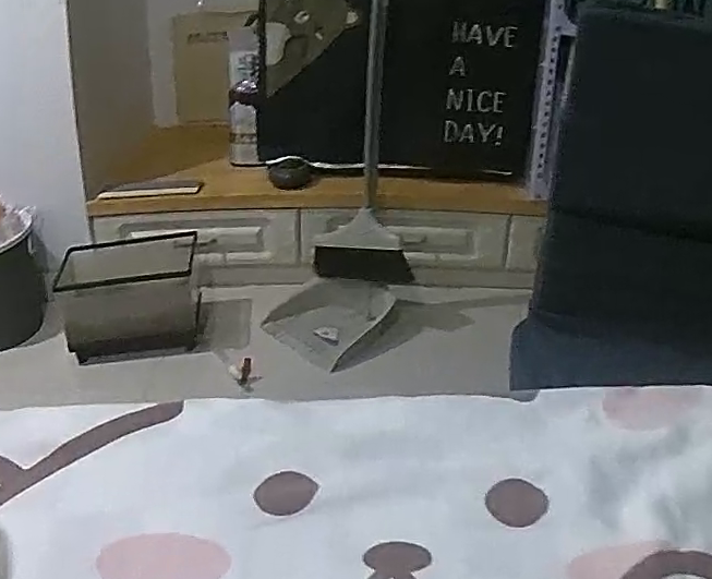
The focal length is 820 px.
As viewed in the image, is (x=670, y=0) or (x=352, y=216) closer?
(x=670, y=0)

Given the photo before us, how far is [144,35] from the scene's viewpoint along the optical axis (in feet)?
7.112

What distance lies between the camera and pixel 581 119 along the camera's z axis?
86.4 centimetres

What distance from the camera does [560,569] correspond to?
10.41 inches

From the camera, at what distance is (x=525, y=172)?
1.870 metres

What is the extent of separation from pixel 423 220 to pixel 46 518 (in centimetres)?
155.9

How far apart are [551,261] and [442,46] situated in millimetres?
928

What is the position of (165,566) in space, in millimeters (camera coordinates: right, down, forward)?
(-69, 93, 271)

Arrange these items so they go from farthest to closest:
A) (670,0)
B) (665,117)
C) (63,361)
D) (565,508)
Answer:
(63,361), (670,0), (665,117), (565,508)

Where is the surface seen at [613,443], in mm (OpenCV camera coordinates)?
(106, 62, 321)

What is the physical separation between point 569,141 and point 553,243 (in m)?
0.134

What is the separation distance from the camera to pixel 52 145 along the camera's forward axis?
1.807 metres

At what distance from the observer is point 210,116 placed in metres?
2.308

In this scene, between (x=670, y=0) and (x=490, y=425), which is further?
(x=670, y=0)

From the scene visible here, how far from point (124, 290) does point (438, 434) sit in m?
1.465

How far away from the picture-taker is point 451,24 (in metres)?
1.711

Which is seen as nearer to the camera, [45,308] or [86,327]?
[86,327]

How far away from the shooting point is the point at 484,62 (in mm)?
1746

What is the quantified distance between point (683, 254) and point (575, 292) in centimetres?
14.0

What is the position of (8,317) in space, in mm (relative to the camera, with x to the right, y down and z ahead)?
(-802, 19, 1773)

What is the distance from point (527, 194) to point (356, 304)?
46.5cm

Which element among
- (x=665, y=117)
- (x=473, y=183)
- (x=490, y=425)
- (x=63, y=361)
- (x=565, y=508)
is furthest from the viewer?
(x=473, y=183)

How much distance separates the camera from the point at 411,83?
1.784 meters
